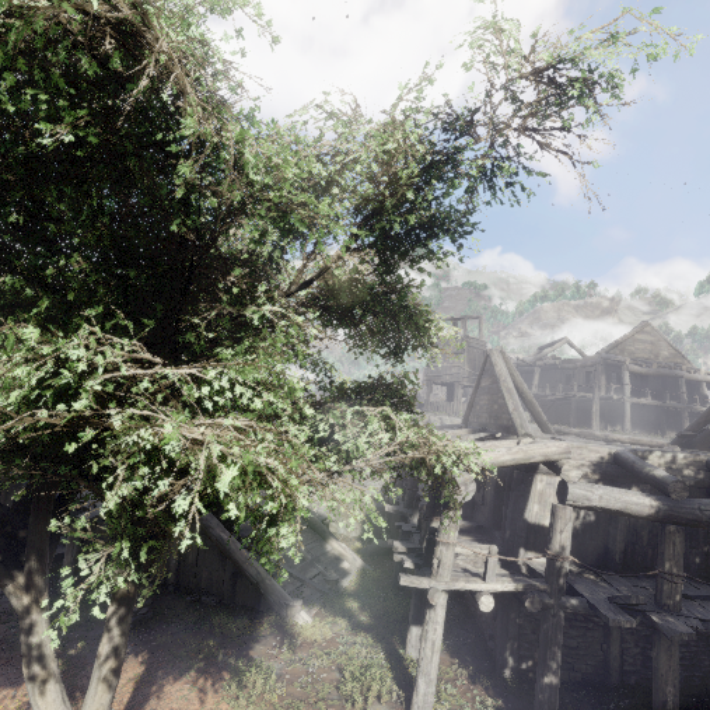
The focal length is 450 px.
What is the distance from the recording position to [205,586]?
14.9 meters

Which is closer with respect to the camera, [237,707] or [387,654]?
[237,707]

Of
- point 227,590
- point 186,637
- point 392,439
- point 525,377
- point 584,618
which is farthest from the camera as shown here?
point 525,377

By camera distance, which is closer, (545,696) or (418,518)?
(545,696)

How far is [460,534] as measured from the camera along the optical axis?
1374 centimetres

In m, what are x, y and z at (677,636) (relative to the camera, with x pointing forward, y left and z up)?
(8.50, -5.92, -5.17)

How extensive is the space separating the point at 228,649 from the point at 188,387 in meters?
11.2

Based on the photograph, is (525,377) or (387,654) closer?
(387,654)

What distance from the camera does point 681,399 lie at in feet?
104

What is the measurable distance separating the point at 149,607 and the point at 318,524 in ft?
23.6

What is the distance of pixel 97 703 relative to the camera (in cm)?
643

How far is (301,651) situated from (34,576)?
7.88 meters

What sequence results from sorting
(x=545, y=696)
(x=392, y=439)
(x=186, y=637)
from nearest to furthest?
(x=392, y=439) < (x=545, y=696) < (x=186, y=637)

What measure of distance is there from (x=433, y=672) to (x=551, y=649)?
2422 mm

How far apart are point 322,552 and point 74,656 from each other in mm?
8604

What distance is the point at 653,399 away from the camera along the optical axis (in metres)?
33.7

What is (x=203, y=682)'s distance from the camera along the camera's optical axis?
33.7 feet

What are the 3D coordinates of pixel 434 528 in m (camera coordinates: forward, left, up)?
(11.12, -1.94, -4.24)

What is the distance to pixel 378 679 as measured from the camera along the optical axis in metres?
10.2

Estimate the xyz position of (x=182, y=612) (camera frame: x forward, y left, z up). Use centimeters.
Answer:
(1355, 520, -773)

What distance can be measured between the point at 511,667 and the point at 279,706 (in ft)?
18.4

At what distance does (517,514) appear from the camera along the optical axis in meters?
11.8

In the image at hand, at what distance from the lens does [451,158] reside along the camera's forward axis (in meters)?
5.23
